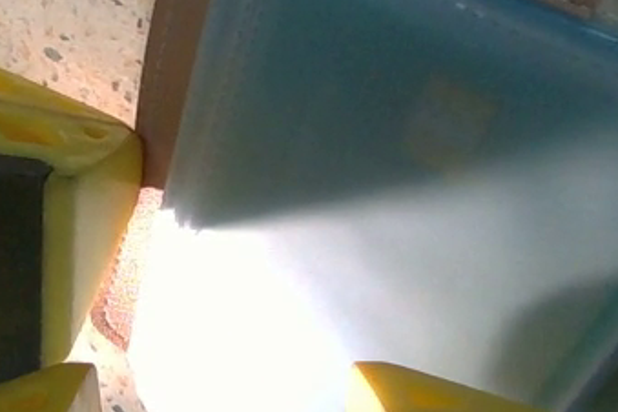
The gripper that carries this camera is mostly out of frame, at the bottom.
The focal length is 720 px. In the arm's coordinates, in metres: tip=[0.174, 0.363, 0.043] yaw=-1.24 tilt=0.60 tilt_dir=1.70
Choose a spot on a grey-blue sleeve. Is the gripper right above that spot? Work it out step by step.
Grey-blue sleeve: pixel (392, 164)
Going straight down, the gripper lands at: (291, 329)
Error right in the image ≈ 0.014 m
Error up in the image ≈ 0.030 m
Image right, in the arm's axes = (cos(yaw), sin(yaw)) = (cos(-1.24), sin(-1.24)) = (0.325, -0.946)
Image up, in the arm's axes = (-sin(yaw), cos(yaw)) = (0.946, 0.325)
Move = error right × image right + error up × image up = 0.014 × (0.325, -0.946) + 0.030 × (0.946, 0.325) = (0.033, -0.003) m
Goal = tip + move = (0.174, 0.363) + (0.033, -0.003) = (0.207, 0.360) m
Distance to move = √(0.033² + (-0.003)²) = 0.033 m
Lined up (within 0.02 m)? 0.033 ≥ 0.02, so no
